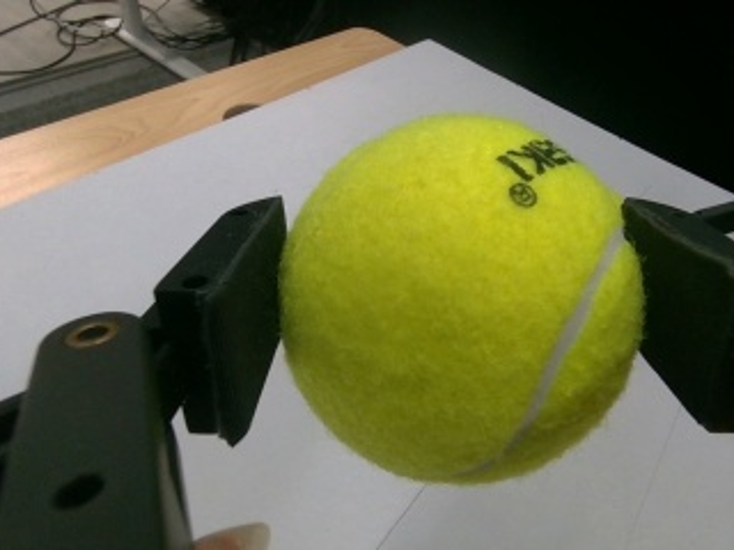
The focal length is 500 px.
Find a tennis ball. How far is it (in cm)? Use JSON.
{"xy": [462, 280], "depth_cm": 7.6}
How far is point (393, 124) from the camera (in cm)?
45.5
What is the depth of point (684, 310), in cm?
8.6
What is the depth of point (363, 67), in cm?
52.1
